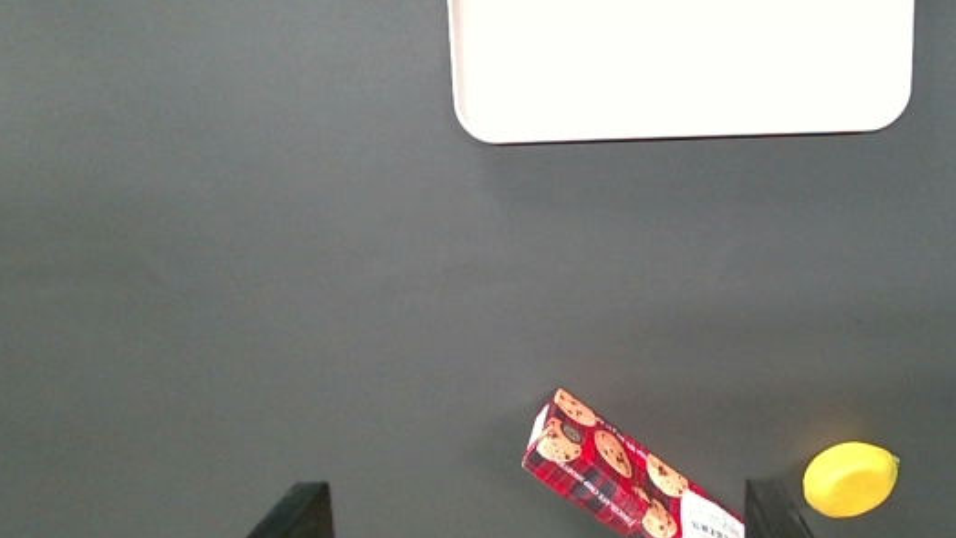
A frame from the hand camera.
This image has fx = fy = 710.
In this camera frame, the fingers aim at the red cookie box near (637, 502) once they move down.
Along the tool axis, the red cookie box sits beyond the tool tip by 384mm.
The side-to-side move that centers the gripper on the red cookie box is 57mm to the right.
